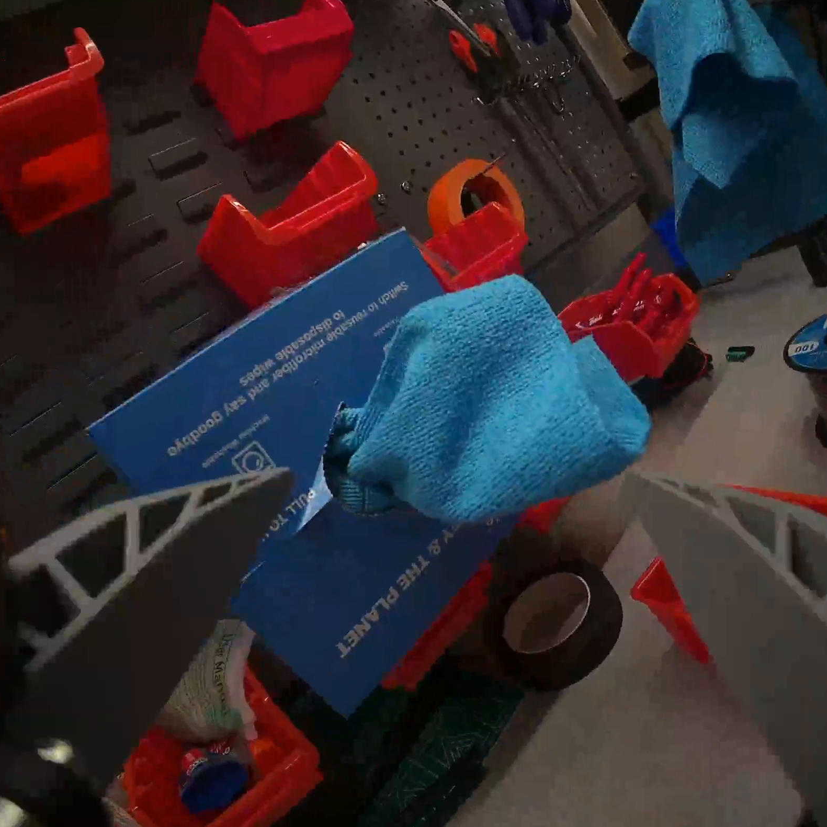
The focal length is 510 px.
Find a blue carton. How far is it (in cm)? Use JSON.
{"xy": [343, 590], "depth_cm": 23.6}
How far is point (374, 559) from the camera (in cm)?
24.6
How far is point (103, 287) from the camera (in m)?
0.403
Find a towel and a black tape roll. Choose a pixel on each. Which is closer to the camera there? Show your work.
Towel: pixel (487, 418), depth: about 20.9 cm
Black tape roll: pixel (552, 630), depth: about 37.7 cm
Compare the depths: 20.9 < 37.7
Answer: towel
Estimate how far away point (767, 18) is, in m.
0.262
